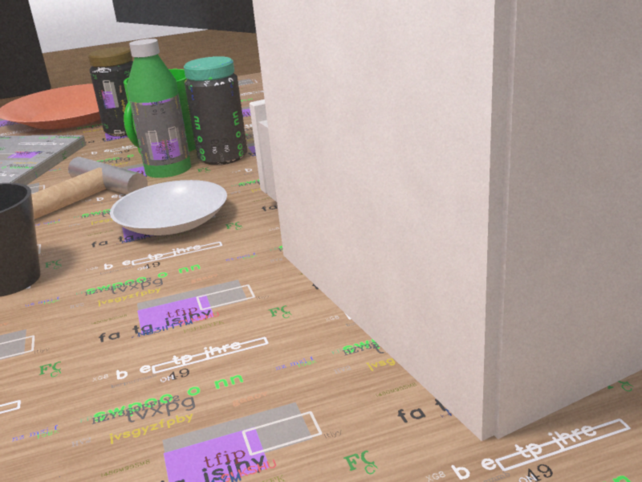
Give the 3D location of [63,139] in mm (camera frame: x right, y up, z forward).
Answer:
(-337, 133, 914)

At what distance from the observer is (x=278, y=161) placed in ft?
1.81

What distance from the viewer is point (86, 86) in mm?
1136

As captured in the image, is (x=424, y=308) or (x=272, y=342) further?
(x=272, y=342)

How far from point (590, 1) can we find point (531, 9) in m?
0.03

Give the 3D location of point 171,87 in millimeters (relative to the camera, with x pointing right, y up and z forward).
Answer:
(-164, 168, 764)

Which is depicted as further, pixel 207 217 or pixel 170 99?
pixel 170 99

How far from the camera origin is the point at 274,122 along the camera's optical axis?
0.54 metres

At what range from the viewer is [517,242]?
336 mm

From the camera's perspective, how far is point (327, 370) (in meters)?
0.46

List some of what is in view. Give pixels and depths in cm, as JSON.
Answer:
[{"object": "plate", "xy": [54, 108], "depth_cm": 110.0}, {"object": "bowl", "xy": [168, 206], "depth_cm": 71.0}, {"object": "jar", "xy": [111, 86], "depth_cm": 91.3}, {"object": "hammer", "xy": [86, 185], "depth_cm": 74.6}]

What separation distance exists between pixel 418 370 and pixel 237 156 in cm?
45.1

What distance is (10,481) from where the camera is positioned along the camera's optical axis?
391mm

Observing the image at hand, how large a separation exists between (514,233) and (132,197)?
468 millimetres

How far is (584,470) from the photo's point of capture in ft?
1.19

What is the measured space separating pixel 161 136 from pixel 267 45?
0.995 feet

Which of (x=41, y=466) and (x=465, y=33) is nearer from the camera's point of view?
(x=465, y=33)

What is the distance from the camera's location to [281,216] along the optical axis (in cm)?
58.2
